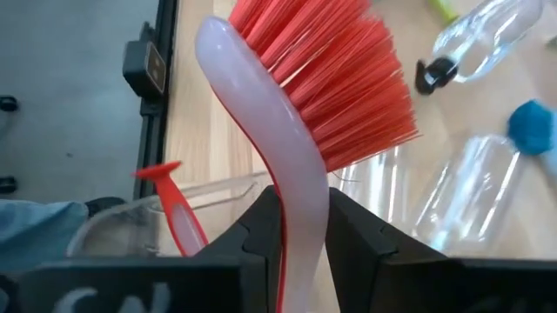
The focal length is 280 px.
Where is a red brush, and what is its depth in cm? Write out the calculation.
Pixel: (300, 64)
Endpoints: (264, 158), (412, 111)
Span in the image = sqrt((412 - 264)^2 + (158 - 111)^2) = 155 px
Actual span: about 4.7 cm
Distance = focal length * actual span / span in the image = 280 * 4.7 / 155 = 8.5 cm
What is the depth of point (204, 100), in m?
0.345
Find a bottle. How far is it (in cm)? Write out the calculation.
Pixel: (474, 43)
Endpoints: (458, 20), (495, 63)
Span in the image = sqrt((495 - 458)^2 + (63 - 20)^2) = 57 px
Actual span: about 7.3 cm
Distance = focal length * actual span / span in the image = 280 * 7.3 / 57 = 35.9 cm
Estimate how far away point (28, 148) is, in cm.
113.6
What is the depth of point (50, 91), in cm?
125.0
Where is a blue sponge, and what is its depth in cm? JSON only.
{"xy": [531, 121], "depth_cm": 32.7}
